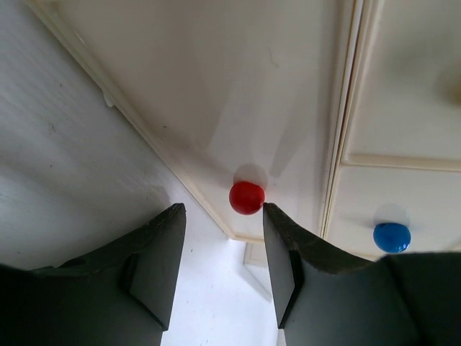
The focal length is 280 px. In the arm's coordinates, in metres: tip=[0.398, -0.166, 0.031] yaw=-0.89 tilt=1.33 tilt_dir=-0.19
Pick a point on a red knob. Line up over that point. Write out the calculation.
Red knob: at (247, 196)
Spot straight below the gripper: (221, 207)
Error right in the image: about 0.001 m
Error up in the image: about 0.008 m
Image right, in the arm's axes = (cos(yaw), sin(yaw)) = (cos(-0.89), sin(-0.89)) = (0.629, -0.777)
Image up, in the arm's axes = (-sin(yaw), cos(yaw)) = (0.777, 0.629)
Move = error right * image right + error up * image up = 0.001 * (0.629, -0.777) + 0.008 * (0.777, 0.629) = (0.007, 0.004) m
Target = tip + move = (0.398, -0.166) + (0.007, 0.004) = (0.405, -0.162) m
Distance to move = sqrt(0.007^2 + 0.004^2) = 0.008 m
Lined up already (within 0.02 m)? 0.008 < 0.02, so yes
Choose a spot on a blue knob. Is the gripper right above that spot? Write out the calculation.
Blue knob: at (392, 237)
Spot straight below the gripper: (221, 207)
Error right in the image: about 0.030 m
Error up in the image: about -0.018 m
Image right, in the arm's axes = (cos(yaw), sin(yaw)) = (cos(-0.89), sin(-0.89)) = (0.629, -0.777)
Image up, in the arm's axes = (-sin(yaw), cos(yaw)) = (0.777, 0.629)
Move = error right * image right + error up * image up = 0.030 * (0.629, -0.777) + (-0.018) * (0.777, 0.629) = (0.005, -0.035) m
Target = tip + move = (0.398, -0.166) + (0.005, -0.035) = (0.403, -0.201) m
Distance to move = sqrt(0.005^2 + (-0.035)^2) = 0.035 m
Lined up (within 0.02 m)? 0.035 >= 0.02, so no
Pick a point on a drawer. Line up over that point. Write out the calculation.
Drawer: at (420, 200)
Spot straight below the gripper: (221, 207)
Error right in the image: about 0.000 m
Error up in the image: about 0.013 m
Image right, in the arm's axes = (cos(yaw), sin(yaw)) = (cos(-0.89), sin(-0.89)) = (0.629, -0.777)
Image up, in the arm's axes = (-sin(yaw), cos(yaw)) = (0.777, 0.629)
Move = error right * image right + error up * image up = 0.000 * (0.629, -0.777) + 0.013 * (0.777, 0.629) = (0.010, 0.008) m
Target = tip + move = (0.398, -0.166) + (0.010, 0.008) = (0.408, -0.158) m
Distance to move = sqrt(0.010^2 + 0.008^2) = 0.013 m
Lined up already (within 0.02 m)? 0.013 < 0.02, so yes
